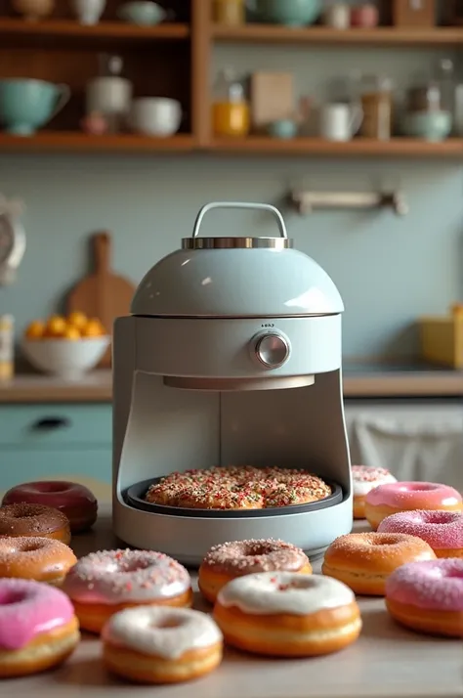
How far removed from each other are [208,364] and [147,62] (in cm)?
242

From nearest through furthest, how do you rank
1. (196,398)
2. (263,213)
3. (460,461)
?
(196,398), (460,461), (263,213)

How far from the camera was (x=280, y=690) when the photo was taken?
0.82 metres

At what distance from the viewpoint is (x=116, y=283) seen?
135 inches

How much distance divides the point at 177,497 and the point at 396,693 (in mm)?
504

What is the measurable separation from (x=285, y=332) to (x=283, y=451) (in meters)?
0.31

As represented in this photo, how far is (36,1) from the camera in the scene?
123 inches

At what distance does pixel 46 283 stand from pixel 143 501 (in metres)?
2.28

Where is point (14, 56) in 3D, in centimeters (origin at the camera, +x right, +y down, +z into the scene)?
(-77, -104, 335)

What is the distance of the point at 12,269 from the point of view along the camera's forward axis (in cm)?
343

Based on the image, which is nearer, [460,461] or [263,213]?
[460,461]

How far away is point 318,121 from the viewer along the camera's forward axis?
10.8ft

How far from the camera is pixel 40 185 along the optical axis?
135 inches

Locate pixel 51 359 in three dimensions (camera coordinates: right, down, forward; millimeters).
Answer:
(-578, 33, 3035)

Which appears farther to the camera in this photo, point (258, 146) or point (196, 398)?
point (258, 146)

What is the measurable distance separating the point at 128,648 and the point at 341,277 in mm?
2799

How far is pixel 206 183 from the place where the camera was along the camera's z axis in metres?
3.47

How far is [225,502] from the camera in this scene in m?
1.21

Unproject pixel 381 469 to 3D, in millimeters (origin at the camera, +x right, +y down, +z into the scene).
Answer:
(252, 203, 1592)

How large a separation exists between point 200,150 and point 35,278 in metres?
0.76

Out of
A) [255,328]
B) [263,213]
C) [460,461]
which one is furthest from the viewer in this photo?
[263,213]

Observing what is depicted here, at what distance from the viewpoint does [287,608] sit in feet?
2.94
